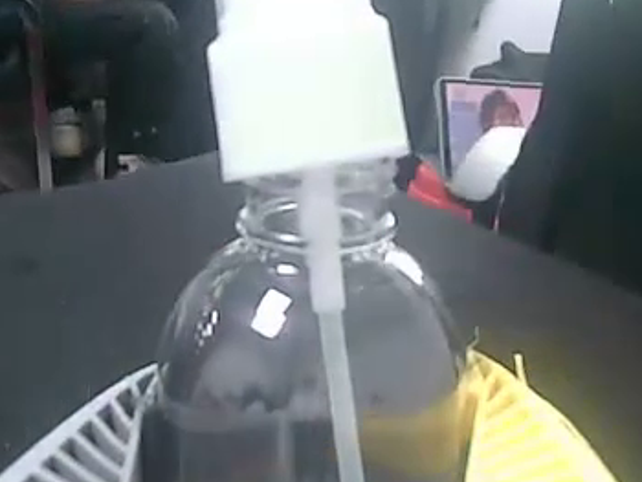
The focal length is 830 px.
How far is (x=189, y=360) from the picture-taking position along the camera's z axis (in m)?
0.107

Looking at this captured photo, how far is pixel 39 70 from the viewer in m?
1.635

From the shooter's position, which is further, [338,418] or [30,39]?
[30,39]

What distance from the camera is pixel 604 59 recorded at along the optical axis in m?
0.601

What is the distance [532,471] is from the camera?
0.335 ft

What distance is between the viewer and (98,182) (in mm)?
480

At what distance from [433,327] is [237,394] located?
0.027 metres

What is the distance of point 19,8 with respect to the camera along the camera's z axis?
1.540 metres

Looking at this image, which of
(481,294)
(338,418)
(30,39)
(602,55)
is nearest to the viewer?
(338,418)

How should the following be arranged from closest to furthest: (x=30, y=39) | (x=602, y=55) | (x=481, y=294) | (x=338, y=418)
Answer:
(x=338, y=418), (x=481, y=294), (x=602, y=55), (x=30, y=39)

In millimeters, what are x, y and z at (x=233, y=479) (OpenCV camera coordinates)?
(-11, 29, 103)

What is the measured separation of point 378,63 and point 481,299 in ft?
1.115

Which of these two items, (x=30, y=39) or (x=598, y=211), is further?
(x=30, y=39)

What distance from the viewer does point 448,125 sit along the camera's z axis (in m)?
1.445

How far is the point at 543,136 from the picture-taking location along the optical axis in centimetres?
68.0

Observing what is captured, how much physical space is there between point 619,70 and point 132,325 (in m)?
0.408

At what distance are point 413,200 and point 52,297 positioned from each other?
0.240 m

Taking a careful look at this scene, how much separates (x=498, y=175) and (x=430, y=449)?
88.3 centimetres

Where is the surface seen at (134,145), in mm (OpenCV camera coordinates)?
(-413, -212, 1829)

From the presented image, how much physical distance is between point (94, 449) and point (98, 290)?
284mm

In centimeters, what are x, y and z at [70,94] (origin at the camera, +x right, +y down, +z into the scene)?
(-52.4, -30.7, 172.2)

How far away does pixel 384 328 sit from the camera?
0.335 feet

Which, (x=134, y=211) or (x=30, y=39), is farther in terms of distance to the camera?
(x=30, y=39)
